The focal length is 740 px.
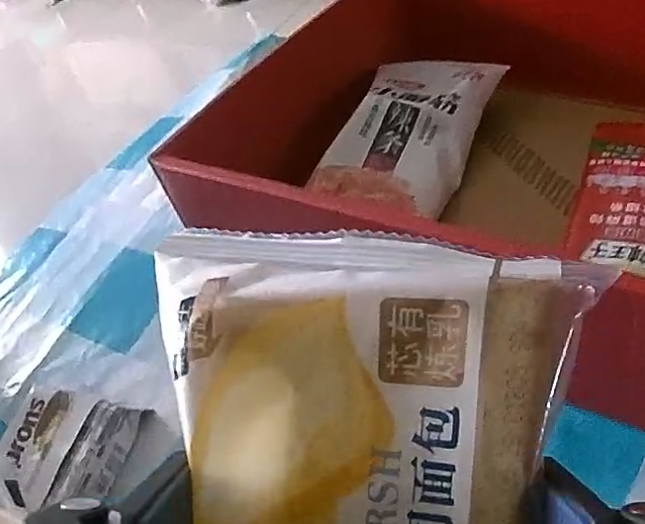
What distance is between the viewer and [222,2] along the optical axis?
1.336 meters

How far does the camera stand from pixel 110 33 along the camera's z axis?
148.5 centimetres

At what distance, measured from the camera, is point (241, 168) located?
0.338 meters

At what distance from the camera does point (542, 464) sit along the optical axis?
12.0 cm

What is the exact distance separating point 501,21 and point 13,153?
112.5 centimetres

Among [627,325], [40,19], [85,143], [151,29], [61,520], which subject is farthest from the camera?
[40,19]

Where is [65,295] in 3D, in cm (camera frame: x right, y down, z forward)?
(-13.6, 1.7, 37.6)

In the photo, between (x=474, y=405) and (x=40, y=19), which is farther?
(x=40, y=19)

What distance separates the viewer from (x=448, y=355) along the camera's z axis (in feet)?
0.413

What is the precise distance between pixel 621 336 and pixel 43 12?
76.87 inches

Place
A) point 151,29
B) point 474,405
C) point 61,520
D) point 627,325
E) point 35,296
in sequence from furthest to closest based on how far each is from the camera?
point 151,29 > point 35,296 > point 627,325 > point 474,405 > point 61,520

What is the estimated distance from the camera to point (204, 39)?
1274 millimetres

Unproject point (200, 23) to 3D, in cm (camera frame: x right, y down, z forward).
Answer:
(-23.2, -44.9, 132.8)

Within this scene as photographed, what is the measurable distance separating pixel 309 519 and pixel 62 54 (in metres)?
1.590

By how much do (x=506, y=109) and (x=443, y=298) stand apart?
264 millimetres

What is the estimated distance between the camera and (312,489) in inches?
4.97

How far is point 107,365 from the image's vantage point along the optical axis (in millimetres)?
328

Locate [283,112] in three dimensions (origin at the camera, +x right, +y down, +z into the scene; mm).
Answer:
(-19, -72, 351)

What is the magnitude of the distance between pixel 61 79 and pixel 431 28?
48.03 inches

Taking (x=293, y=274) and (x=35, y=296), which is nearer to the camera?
(x=293, y=274)

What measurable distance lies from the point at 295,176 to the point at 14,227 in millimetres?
841

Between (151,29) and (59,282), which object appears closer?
(59,282)

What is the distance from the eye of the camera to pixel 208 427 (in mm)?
133
